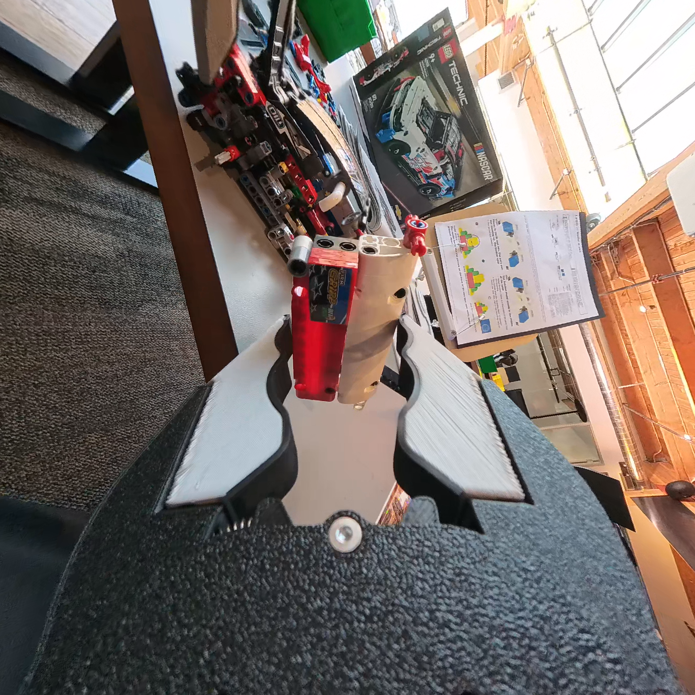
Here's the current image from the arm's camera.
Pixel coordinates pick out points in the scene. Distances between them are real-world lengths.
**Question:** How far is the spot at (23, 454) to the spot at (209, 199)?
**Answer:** 27.4 inches

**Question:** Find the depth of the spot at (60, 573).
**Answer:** 6.7 inches

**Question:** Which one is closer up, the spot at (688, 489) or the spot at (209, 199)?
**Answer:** the spot at (209, 199)

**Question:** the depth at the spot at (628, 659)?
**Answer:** 1.6 inches

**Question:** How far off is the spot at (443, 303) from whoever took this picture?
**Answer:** 25.6 inches

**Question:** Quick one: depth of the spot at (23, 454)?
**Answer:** 21.4 inches

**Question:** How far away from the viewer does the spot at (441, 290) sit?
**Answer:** 25.5 inches

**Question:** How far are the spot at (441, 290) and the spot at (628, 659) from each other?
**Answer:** 25.7 inches

